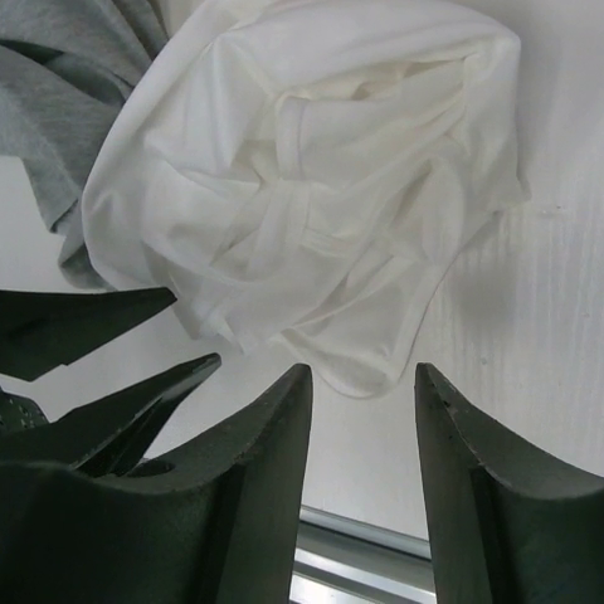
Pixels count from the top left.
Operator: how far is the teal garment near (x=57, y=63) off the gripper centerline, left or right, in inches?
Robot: 6.0in left or so.
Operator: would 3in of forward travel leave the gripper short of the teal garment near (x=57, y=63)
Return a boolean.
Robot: true
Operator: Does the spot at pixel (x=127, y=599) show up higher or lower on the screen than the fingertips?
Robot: In the photo, the spot at pixel (x=127, y=599) appears lower than the fingertips.
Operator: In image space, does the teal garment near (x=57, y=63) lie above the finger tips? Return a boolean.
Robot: True.
